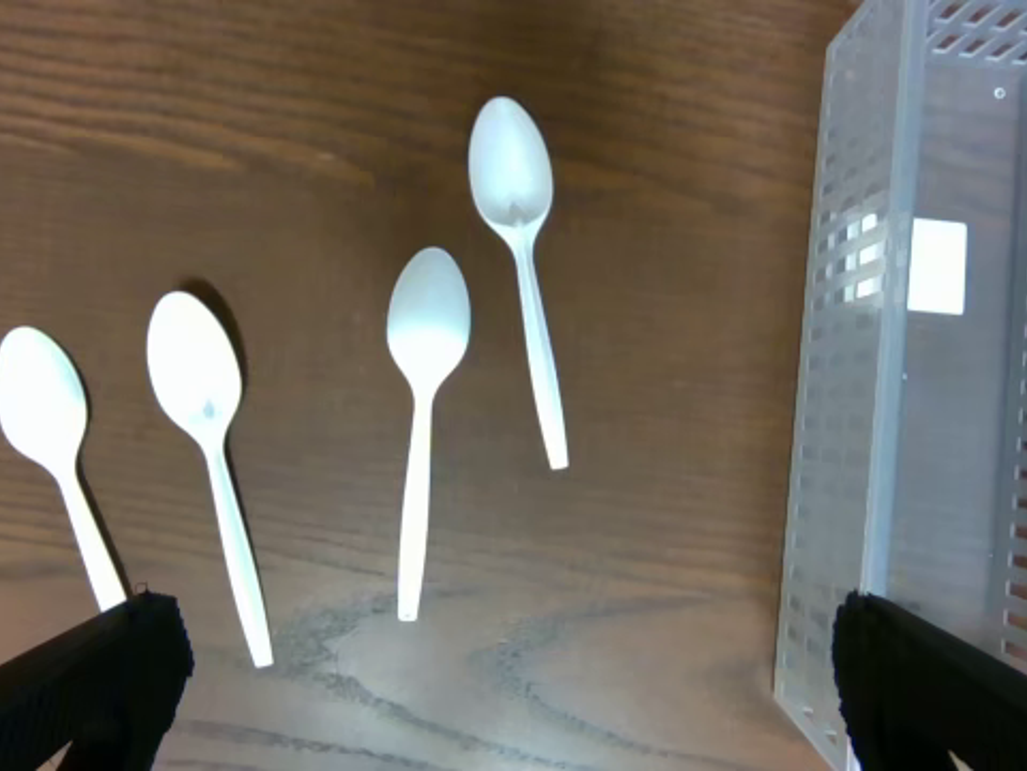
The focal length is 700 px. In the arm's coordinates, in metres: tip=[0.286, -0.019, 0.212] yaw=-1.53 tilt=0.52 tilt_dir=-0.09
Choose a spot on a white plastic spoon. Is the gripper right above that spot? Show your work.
White plastic spoon: at (193, 367)
Going straight down, the gripper lands at: (459, 490)
Gap right in the picture ~ -0.119 m
Gap up in the picture ~ 0.054 m
Picture right, in the arm's axes = (cos(yaw), sin(yaw)) = (cos(-1.53), sin(-1.53)) = (0.041, -0.999)
Picture up, in the arm's axes = (-sin(yaw), cos(yaw)) = (0.999, 0.041)
Move = gap right * picture right + gap up * picture up = -0.119 * (0.041, -0.999) + 0.054 * (0.999, 0.041) = (0.049, 0.121) m
Goal = tip + move = (0.286, -0.019) + (0.049, 0.121) = (0.335, 0.102) m
Distance to move = sqrt(0.049**2 + 0.121**2) = 0.131 m
Lined up (within 0.02 m)? 0.131 >= 0.02, so no
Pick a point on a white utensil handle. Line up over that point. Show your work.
White utensil handle: at (247, 590)
Going straight down, the gripper lands at: (459, 490)
Gap right in the picture ~ -0.095 m
Gap up in the picture ~ -0.044 m
Picture right, in the arm's axes = (cos(yaw), sin(yaw)) = (cos(-1.53), sin(-1.53)) = (0.041, -0.999)
Picture up, in the arm's axes = (-sin(yaw), cos(yaw)) = (0.999, 0.041)
Move = gap right * picture right + gap up * picture up = -0.095 * (0.041, -0.999) + (-0.044) * (0.999, 0.041) = (-0.048, 0.093) m
Goal = tip + move = (0.286, -0.019) + (-0.048, 0.093) = (0.238, 0.074) m
Distance to move = sqrt((-0.048)**2 + 0.093**2) = 0.105 m
Lined up to begin with (within 0.02 m)? 0.105 >= 0.02, so no
